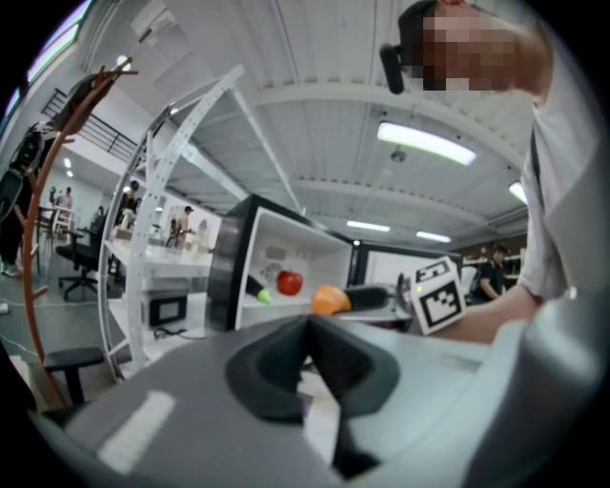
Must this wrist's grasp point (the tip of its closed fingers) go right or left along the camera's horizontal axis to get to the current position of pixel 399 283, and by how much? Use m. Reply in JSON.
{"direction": "right", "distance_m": 0.143}

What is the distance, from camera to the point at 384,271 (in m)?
0.457

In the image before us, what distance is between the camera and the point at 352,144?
1.793 metres

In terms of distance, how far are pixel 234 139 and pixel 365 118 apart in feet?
5.006

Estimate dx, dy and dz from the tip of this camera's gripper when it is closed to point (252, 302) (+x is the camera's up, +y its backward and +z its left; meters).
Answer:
(-0.070, -0.166, 0.121)

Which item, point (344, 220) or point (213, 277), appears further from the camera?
point (344, 220)

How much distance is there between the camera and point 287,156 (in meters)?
2.317

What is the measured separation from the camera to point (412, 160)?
1.730 m

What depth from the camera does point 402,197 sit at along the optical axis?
260.9 cm

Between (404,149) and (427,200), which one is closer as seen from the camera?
(404,149)

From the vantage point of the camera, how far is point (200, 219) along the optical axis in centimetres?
319.0

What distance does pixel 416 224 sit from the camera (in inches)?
147.55

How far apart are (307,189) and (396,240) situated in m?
3.794

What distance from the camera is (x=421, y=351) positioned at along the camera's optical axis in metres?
0.041

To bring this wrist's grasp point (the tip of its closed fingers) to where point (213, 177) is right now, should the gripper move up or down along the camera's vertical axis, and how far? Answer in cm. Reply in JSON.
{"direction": "up", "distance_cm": 33.3}

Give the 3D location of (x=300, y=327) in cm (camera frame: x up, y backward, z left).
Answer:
(-6.2, -9.7, 0.4)

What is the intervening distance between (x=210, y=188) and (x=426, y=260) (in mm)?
1019

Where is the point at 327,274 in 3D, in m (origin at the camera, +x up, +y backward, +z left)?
(-0.128, -0.567, -0.084)

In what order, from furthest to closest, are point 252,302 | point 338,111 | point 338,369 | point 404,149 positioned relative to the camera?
point 404,149 → point 338,111 → point 252,302 → point 338,369

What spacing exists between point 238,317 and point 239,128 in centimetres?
98.1

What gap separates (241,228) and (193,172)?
0.503 meters

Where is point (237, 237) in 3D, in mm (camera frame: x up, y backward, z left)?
(11, -268, 136)

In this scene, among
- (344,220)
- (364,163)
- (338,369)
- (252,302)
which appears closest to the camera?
(338,369)

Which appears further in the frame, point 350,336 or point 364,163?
point 364,163

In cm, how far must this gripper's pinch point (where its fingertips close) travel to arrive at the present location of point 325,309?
12.2

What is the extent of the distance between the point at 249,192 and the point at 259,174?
502 millimetres

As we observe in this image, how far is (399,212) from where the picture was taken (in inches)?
131.55
